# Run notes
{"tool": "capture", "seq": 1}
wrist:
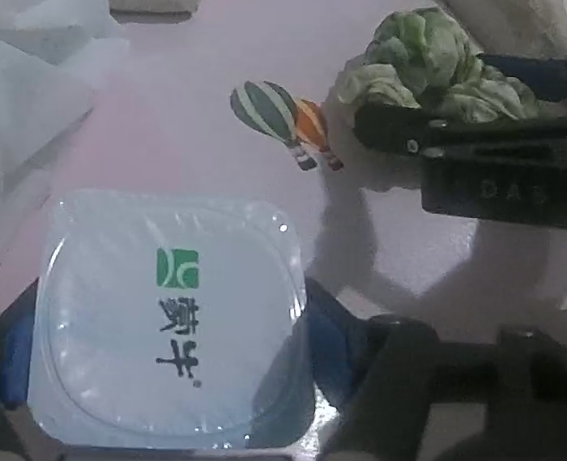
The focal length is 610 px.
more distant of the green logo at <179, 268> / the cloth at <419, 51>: the cloth
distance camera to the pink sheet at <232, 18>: 11.1 inches
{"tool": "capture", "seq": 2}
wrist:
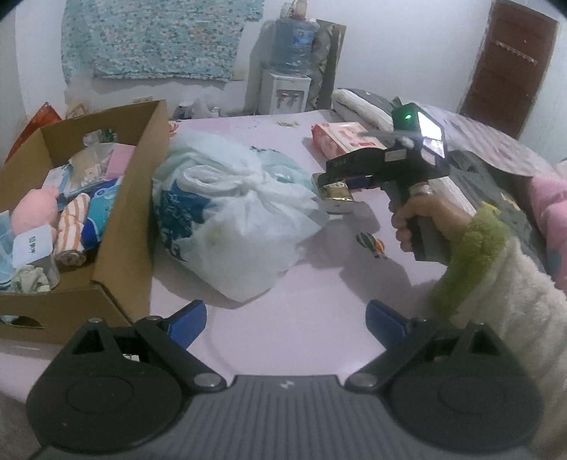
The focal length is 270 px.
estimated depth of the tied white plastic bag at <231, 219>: 10.1 inches
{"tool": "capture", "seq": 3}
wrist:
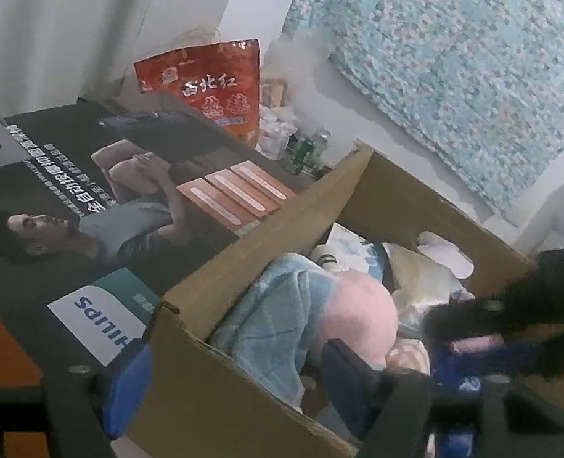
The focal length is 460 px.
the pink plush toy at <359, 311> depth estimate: 13.5 inches
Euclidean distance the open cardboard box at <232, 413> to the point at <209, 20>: 51.7 inches
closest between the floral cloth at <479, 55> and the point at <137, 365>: the point at <137, 365>
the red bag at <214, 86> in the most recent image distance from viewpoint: 54.6 inches
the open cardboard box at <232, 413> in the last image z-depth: 8.0 inches
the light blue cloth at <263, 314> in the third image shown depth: 11.0 inches
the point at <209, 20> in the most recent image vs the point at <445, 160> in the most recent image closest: the point at <209, 20> in the most recent image
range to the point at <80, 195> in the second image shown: 12.3 inches
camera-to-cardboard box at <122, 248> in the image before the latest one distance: 7.8 inches
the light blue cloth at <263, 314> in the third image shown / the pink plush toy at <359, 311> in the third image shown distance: 3.7 inches
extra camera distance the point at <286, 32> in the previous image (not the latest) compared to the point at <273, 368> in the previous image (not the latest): 39.2 inches
